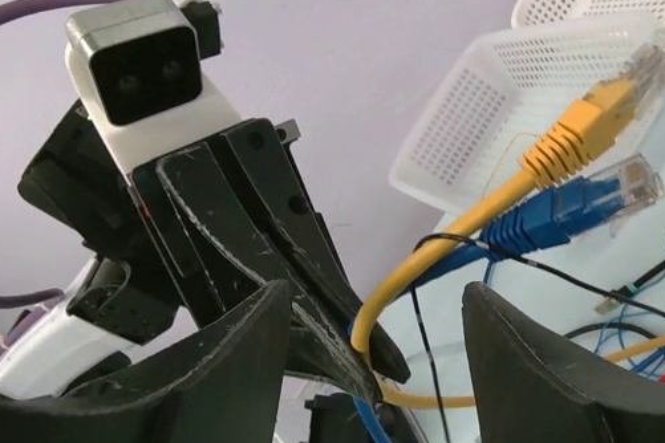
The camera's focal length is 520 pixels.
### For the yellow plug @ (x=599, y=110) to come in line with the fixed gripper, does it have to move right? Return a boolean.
false

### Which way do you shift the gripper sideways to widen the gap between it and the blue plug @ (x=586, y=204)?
left

